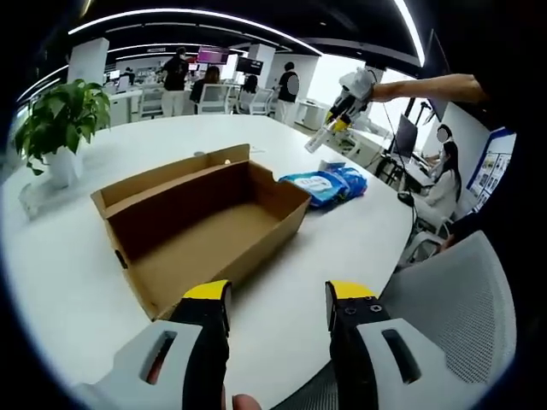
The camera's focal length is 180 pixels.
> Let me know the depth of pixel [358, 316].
Close to 6.8cm.
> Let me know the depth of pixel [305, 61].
Close to 472.2cm.
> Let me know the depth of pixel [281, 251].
Close to 30.8cm.
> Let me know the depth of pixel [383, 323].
Close to 5.7cm.
